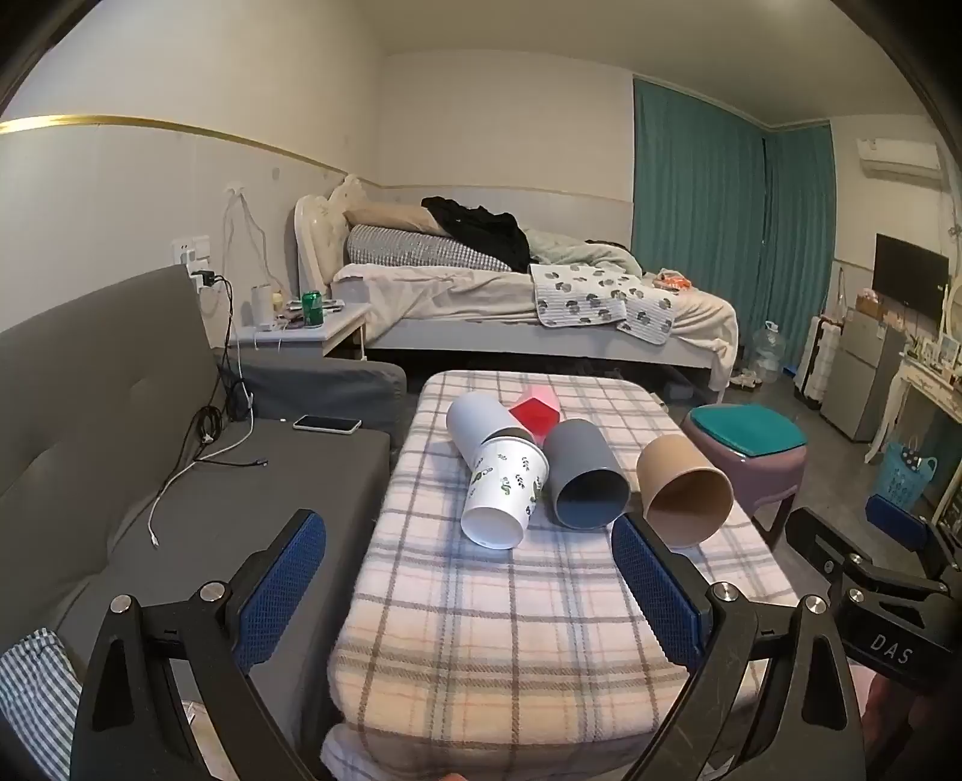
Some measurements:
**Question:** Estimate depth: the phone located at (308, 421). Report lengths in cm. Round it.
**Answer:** about 86 centimetres

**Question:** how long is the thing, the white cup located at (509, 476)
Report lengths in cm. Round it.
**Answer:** about 10 centimetres

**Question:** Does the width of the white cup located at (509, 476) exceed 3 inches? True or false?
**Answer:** false

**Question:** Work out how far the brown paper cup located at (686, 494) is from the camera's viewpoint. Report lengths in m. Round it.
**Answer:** about 0.33 metres

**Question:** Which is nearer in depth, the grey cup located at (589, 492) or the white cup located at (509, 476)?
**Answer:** the white cup

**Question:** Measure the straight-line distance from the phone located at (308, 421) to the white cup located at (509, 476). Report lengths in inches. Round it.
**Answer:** about 28 inches

